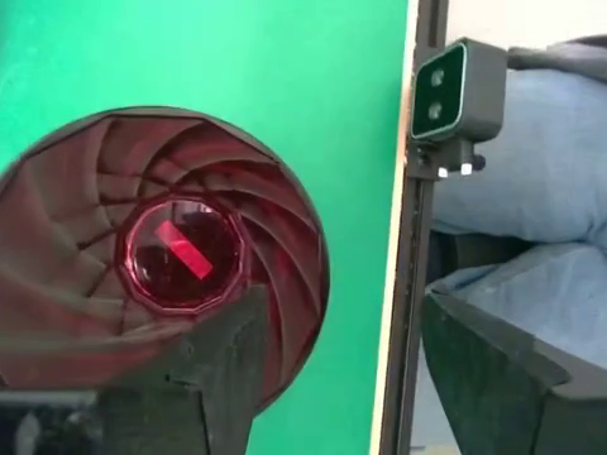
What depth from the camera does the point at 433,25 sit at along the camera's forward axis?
272mm

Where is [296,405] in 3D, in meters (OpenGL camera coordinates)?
(-0.004, -0.107, -0.244)

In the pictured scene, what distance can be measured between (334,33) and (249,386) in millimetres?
240

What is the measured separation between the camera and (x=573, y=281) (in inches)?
12.97

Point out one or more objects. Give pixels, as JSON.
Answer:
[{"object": "small faceted dark red cup", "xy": [146, 263]}]

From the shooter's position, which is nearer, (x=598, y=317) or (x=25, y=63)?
(x=25, y=63)

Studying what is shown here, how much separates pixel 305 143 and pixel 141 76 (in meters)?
0.100

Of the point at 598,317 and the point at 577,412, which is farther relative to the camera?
the point at 598,317

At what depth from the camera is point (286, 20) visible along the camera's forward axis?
0.251 m

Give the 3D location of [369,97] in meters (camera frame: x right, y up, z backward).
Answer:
(0.043, 0.084, -0.266)

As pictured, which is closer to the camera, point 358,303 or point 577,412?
point 577,412

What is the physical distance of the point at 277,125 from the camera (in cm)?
24.7

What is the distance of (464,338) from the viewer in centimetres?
7.9

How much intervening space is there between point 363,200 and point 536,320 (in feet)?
0.594

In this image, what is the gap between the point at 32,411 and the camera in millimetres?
35

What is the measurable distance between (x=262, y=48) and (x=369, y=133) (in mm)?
84

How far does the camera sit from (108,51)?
22.0 cm

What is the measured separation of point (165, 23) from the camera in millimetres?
230
